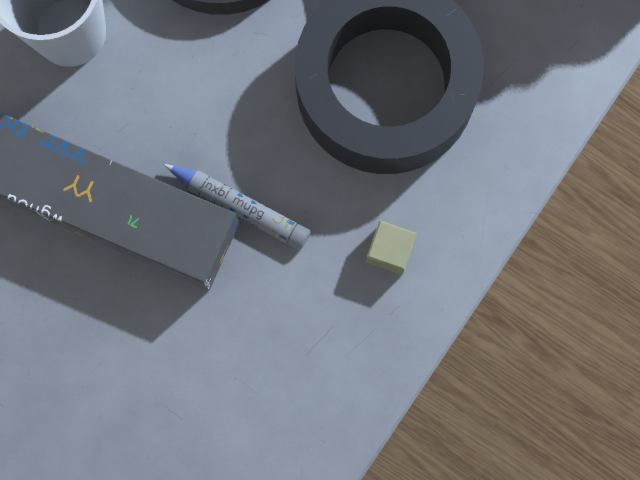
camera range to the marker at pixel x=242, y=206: 909 millimetres
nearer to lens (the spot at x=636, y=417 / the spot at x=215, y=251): the spot at x=215, y=251
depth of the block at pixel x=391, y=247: 894 millimetres
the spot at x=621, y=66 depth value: 937 millimetres
